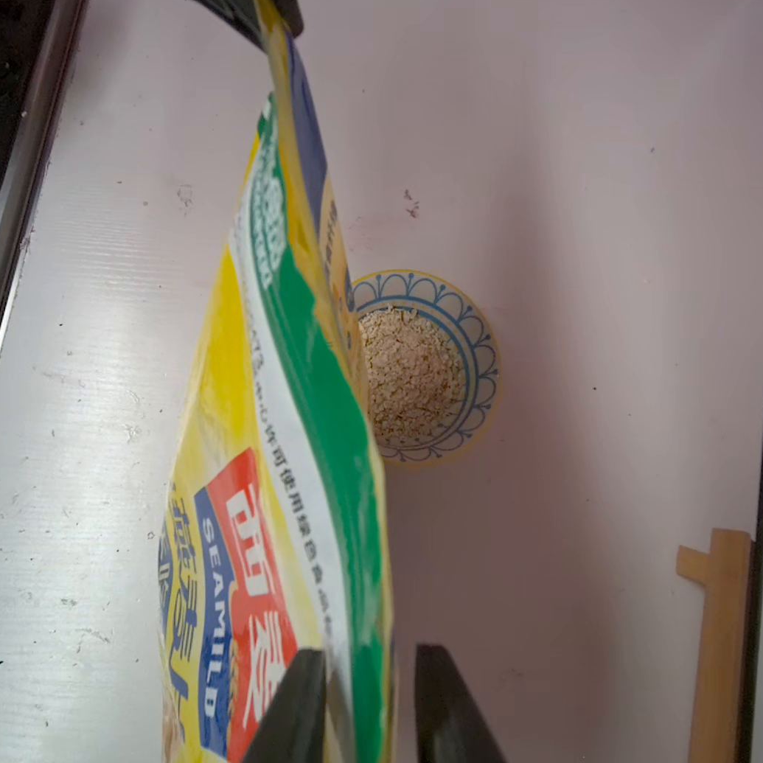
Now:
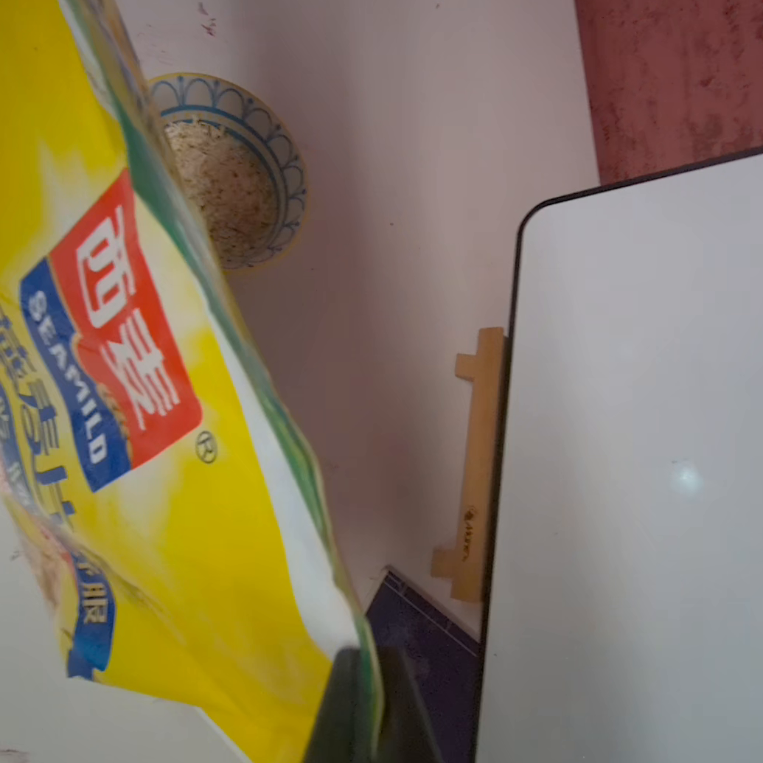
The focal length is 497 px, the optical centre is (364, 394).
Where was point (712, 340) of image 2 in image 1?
out of view
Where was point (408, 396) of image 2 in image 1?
[612, 595]
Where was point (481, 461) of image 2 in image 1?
[718, 713]
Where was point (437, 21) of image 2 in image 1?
[652, 165]
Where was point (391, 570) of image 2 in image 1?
out of view
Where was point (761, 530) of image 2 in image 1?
out of view
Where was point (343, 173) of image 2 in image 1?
[539, 337]
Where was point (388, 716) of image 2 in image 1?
on the gripper
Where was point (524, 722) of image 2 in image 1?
out of view
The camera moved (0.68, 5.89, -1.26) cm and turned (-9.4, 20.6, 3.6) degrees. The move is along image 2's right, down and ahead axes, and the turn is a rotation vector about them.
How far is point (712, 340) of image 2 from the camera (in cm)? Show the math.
In image 1: out of view, so can't triangulate
Depth by eye ≈ 31.1 cm
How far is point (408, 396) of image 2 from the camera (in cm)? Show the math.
In image 1: (612, 595)
Lens distortion: small, but non-square pixels can throw off triangulation
Depth by eye ≈ 40.8 cm
